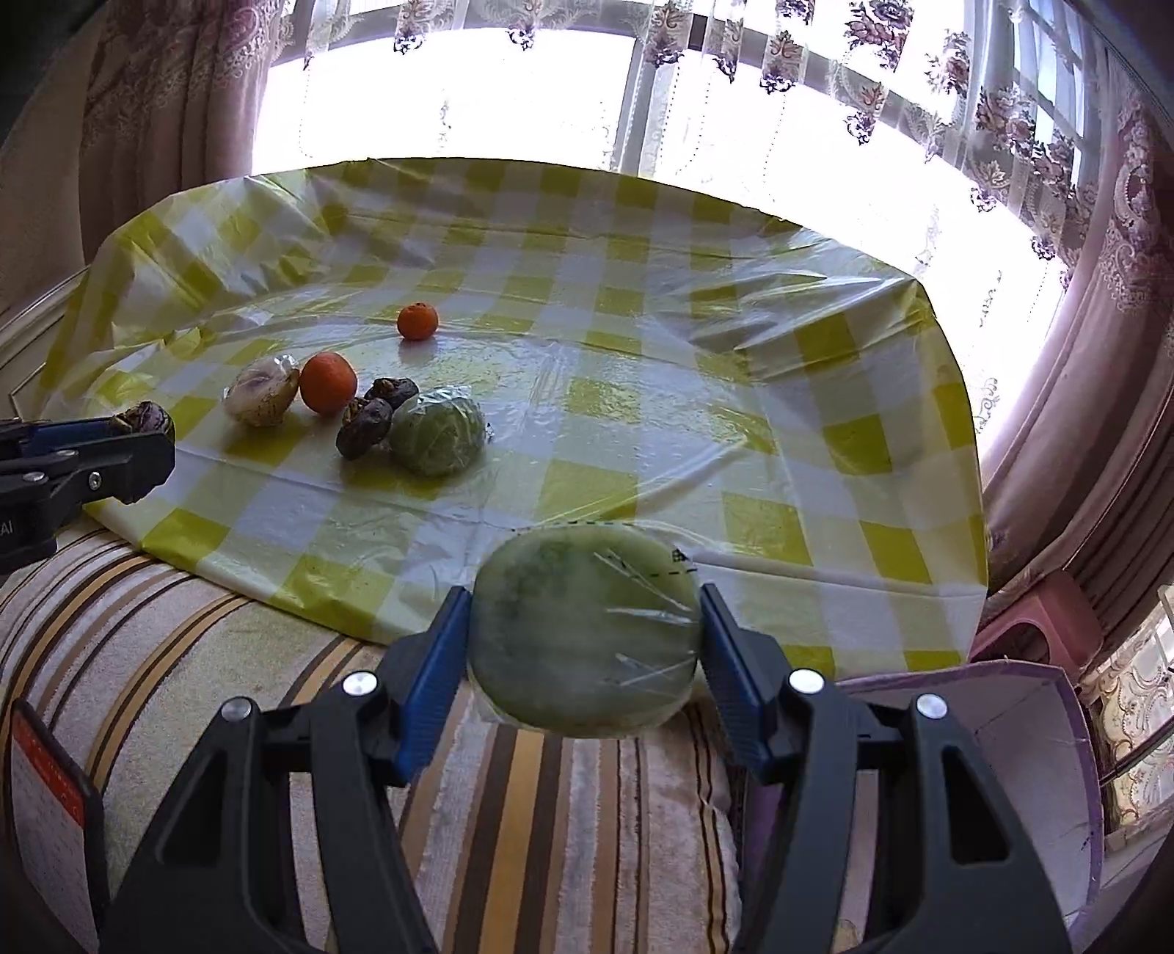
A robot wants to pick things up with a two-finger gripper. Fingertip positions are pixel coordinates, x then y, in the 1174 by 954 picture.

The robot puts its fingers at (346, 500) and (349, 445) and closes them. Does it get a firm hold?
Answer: No

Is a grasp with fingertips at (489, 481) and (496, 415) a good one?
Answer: No

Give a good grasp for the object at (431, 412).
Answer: [[379, 476], [493, 415]]

